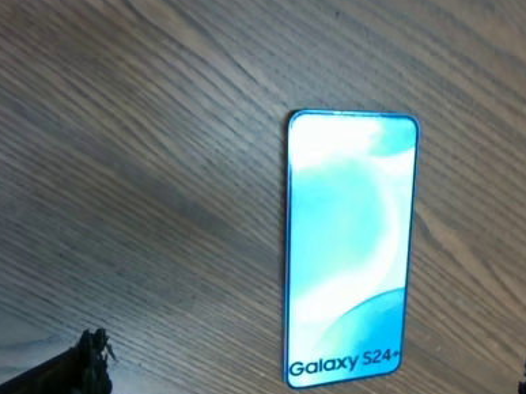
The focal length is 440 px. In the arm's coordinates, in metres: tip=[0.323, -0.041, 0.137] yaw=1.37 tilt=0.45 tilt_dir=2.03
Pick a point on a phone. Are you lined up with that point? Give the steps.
Phone: pixel (352, 147)
Going straight down, the gripper lands at: (220, 228)
Offset right in the image ≈ 0.070 m
Offset up in the image ≈ 0.042 m
Image right, in the arm's axes = (cos(yaw), sin(yaw)) = (cos(1.37), sin(1.37)) = (0.199, 0.980)
Image up, in the arm's axes = (-sin(yaw), cos(yaw)) = (-0.980, 0.199)
Move = offset right × image right + offset up × image up = 0.070 × (0.199, 0.980) + 0.042 × (-0.980, 0.199) = (-0.027, 0.077) m
Target = tip + move = (0.323, -0.041) + (-0.027, 0.077) = (0.296, 0.036) m
Length of the move = √((-0.027)² + 0.077²) = 0.082 m
Lined up (within 0.02 m)? 0.082 ≥ 0.02, so no
